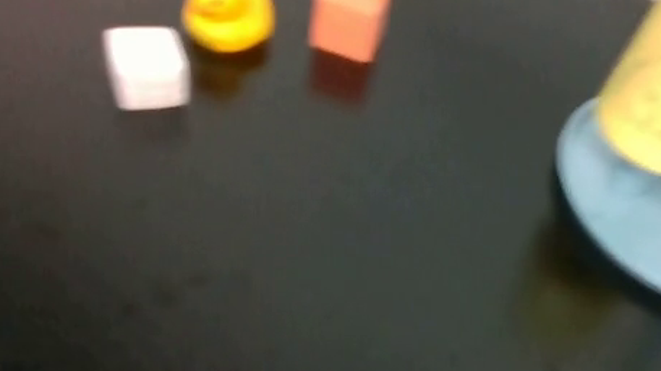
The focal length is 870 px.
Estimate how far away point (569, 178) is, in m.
0.504
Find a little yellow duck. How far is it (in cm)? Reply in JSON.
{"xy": [226, 6], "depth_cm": 48.6}
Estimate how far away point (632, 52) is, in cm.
43.3
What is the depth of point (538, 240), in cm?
47.7
